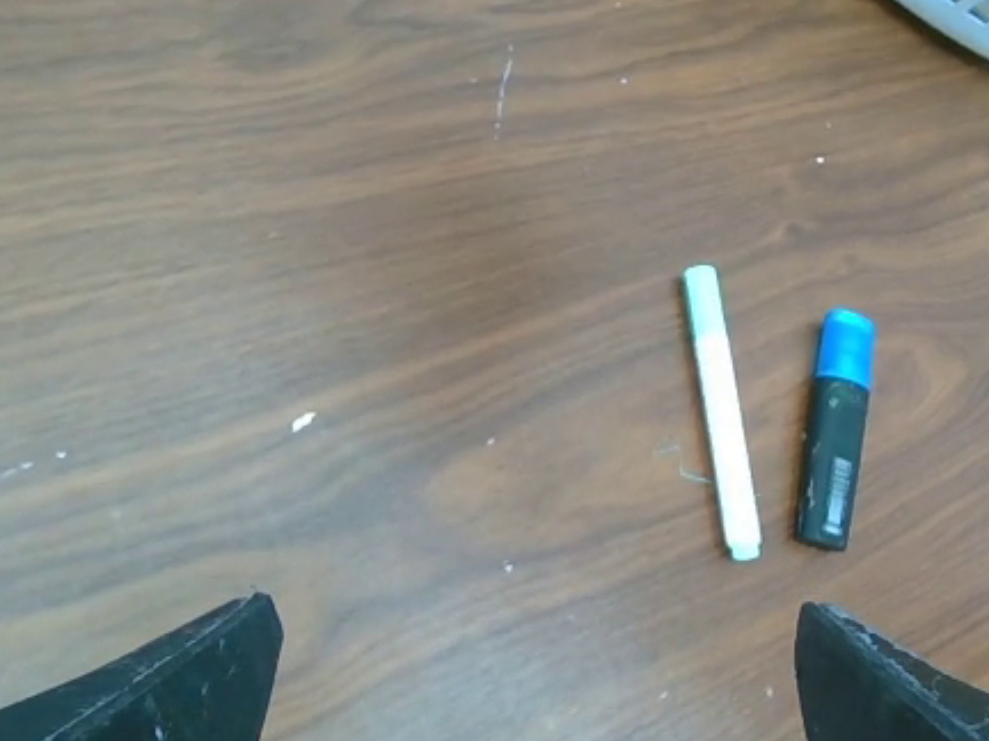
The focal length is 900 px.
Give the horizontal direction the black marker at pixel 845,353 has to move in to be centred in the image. Left.
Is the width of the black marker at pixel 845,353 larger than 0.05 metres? No.
